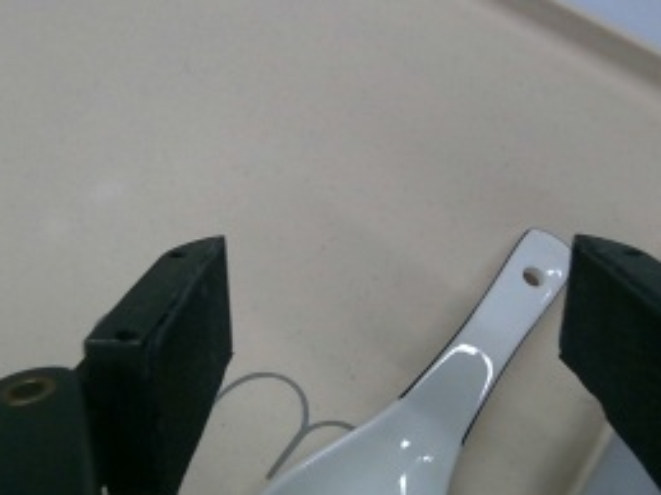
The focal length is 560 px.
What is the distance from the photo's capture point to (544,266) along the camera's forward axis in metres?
0.161

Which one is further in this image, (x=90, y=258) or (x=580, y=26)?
(x=580, y=26)

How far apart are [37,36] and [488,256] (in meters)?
0.180

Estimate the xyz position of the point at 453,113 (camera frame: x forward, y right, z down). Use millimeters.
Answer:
(186, 42, -45)

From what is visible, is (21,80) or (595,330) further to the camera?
(21,80)

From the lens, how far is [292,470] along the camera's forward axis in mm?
142

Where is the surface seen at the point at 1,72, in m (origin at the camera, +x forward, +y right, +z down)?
(0.200, -0.117, -0.063)

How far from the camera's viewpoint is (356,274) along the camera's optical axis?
0.537 ft

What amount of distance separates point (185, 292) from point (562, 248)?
0.406 ft

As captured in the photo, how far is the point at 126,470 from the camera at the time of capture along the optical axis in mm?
69

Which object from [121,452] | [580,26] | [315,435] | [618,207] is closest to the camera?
[121,452]

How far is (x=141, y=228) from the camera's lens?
173 millimetres

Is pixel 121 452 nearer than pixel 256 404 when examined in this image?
Yes

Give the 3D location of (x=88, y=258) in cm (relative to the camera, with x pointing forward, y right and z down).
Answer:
(16.9, -7.3, 0.3)

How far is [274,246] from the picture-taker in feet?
0.553

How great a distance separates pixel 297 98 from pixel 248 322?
8.0 cm

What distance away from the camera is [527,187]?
0.173 metres

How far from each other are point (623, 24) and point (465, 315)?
13.2cm

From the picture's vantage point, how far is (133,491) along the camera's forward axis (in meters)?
0.070

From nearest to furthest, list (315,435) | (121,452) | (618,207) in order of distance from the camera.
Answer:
(121,452) < (315,435) < (618,207)

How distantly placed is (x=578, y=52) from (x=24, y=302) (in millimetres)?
199

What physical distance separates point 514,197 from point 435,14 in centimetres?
8.1

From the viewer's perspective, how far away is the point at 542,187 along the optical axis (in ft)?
0.567
